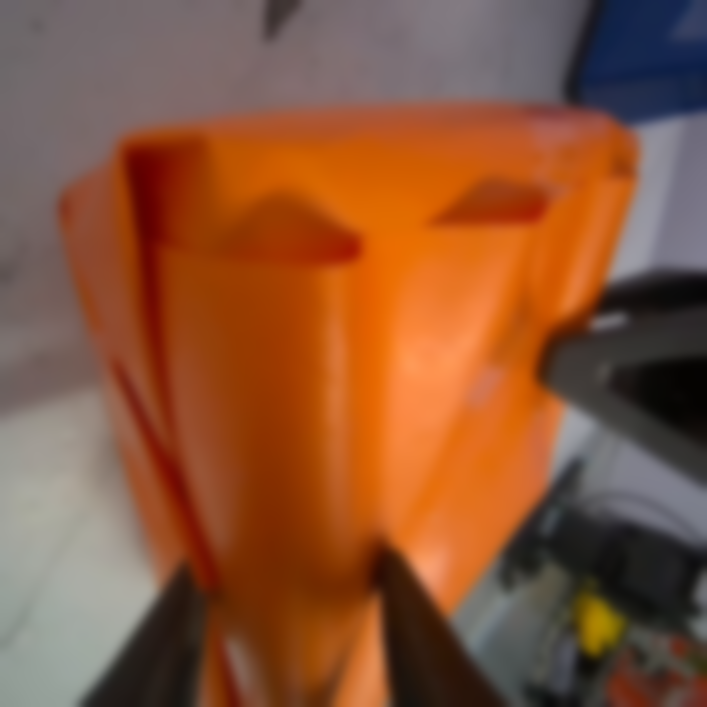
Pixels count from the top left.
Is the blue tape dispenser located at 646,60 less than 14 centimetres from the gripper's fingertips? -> no
